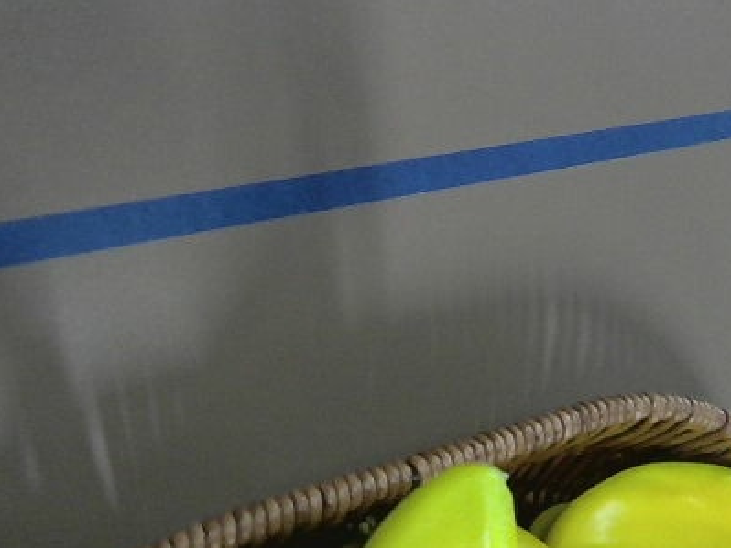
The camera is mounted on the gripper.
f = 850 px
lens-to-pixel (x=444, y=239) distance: 0.241 m
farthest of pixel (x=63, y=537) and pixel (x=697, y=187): pixel (x=697, y=187)
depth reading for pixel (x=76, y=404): 0.197 m
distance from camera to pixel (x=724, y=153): 0.295 m
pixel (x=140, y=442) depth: 0.206 m
